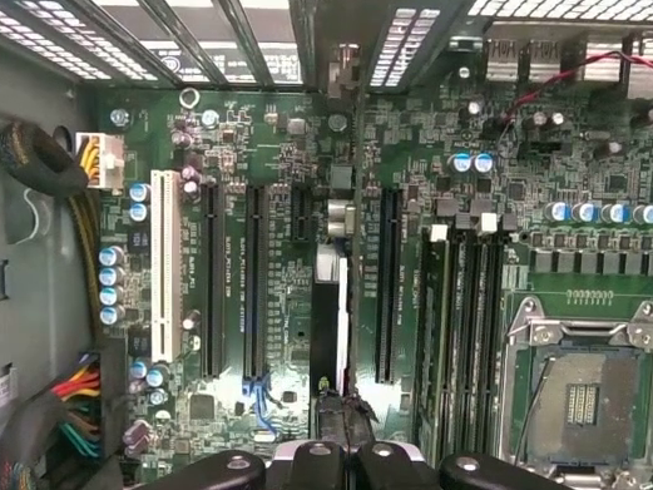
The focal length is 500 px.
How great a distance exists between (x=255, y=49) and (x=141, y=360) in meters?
0.148

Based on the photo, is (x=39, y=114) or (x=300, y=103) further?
(x=300, y=103)

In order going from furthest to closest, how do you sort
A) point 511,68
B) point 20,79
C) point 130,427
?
point 130,427 > point 511,68 > point 20,79

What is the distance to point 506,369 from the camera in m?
0.232

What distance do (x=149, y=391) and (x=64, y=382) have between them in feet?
0.156

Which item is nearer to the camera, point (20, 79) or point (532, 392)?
point (20, 79)

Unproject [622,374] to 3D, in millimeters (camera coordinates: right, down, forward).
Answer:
(140, 61, 232)

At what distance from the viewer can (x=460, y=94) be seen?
225 mm

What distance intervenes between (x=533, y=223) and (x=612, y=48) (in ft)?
0.253

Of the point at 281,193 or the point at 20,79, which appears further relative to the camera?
the point at 281,193

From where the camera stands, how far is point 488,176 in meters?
0.227

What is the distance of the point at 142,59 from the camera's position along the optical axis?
0.604ft

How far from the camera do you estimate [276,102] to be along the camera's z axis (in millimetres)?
226

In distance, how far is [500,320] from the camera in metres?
0.231

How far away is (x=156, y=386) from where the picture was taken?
0.233 meters

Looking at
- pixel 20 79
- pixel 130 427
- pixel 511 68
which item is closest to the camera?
pixel 20 79

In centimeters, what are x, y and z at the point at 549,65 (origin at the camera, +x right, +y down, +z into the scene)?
(9.4, -7.5, 20.9)

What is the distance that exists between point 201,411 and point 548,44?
0.737ft

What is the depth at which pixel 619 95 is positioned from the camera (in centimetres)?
20.3

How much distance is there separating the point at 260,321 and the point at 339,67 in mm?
119

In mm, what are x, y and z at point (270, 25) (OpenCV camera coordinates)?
(-17, -66, 150)

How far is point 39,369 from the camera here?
195 mm

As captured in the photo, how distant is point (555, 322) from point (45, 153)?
22.7 centimetres
